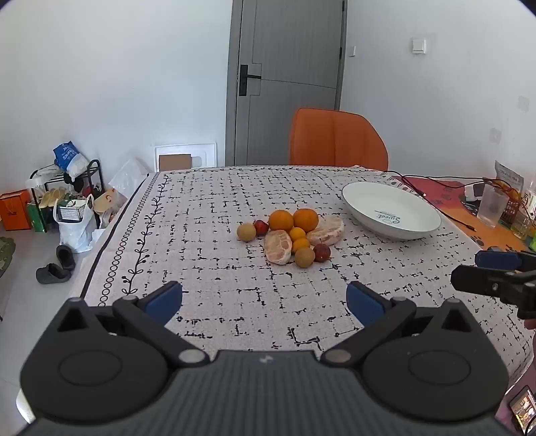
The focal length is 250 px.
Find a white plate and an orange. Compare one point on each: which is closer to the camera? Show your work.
White plate: at (395, 214), depth ≈ 46.4 cm
Orange: at (306, 218), depth ≈ 37.4 cm
Depths: 37.4 < 46.4
Closer to the camera: orange
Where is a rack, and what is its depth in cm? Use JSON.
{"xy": [93, 167], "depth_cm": 151.8}
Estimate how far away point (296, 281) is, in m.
0.296
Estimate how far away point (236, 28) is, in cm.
133.6
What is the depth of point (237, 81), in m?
1.552
